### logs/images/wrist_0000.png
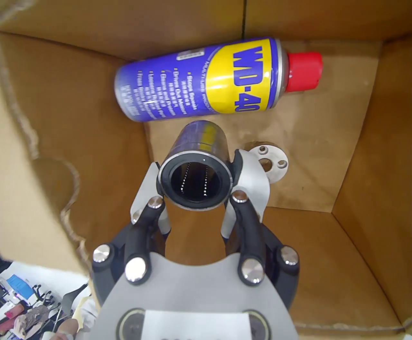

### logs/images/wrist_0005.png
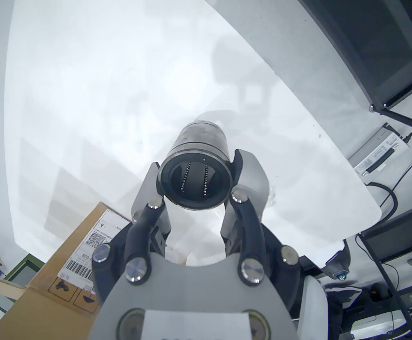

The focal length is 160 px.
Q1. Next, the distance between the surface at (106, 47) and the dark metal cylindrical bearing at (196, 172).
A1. 17.2 cm.

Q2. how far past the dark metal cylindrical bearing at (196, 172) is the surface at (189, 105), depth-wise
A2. 5.6 cm.

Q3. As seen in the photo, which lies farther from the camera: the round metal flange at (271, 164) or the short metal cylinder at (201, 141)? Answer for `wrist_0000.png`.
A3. The round metal flange.

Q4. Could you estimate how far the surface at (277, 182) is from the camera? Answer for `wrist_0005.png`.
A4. 21.1 cm.

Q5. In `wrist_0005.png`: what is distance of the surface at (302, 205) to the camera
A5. 22.5 cm.

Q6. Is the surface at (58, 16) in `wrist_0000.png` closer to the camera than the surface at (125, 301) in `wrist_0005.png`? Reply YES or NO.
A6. NO.

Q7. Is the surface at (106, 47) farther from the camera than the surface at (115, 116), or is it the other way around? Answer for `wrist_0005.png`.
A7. The surface at (115, 116).

